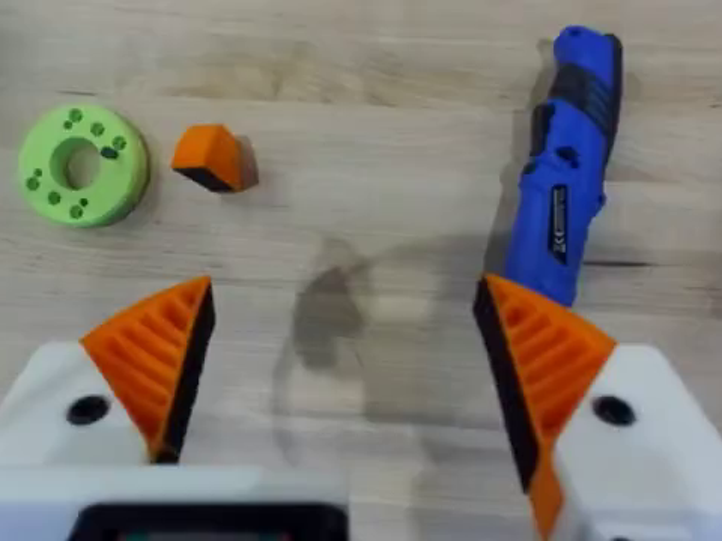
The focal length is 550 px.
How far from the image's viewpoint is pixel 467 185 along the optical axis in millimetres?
395

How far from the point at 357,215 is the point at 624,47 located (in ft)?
0.734

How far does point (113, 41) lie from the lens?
0.403 meters

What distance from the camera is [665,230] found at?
39.2 cm

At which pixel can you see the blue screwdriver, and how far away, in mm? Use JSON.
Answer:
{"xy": [569, 166], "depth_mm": 355}

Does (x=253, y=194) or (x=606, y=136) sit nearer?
(x=606, y=136)

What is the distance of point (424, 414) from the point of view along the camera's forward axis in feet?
1.288

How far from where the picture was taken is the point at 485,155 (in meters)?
0.396

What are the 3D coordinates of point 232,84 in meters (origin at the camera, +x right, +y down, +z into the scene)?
(-0.095, -0.137, 0.400)

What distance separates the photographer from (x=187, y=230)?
1.307ft

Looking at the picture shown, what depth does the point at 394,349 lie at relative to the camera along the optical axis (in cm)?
39.4

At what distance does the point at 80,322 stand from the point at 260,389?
14.3 cm

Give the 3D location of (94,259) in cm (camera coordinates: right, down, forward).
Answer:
(-19.8, -0.8, 39.9)

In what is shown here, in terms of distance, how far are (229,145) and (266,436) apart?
0.208 m

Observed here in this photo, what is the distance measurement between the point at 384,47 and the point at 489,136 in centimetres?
10.0

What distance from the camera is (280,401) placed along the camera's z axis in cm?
39.5

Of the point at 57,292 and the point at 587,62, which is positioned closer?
the point at 587,62
